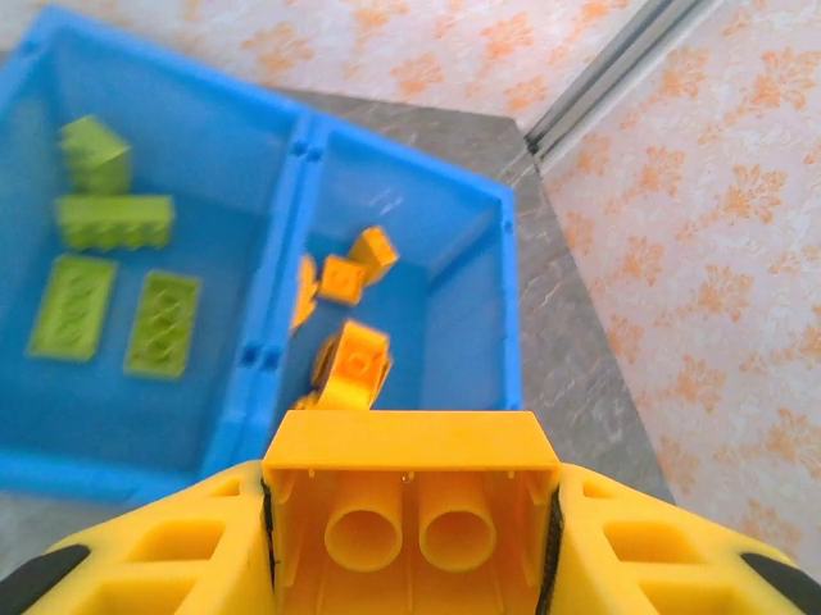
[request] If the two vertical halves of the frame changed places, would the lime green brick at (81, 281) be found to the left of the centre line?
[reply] no
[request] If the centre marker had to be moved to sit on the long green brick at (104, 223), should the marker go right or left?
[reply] left
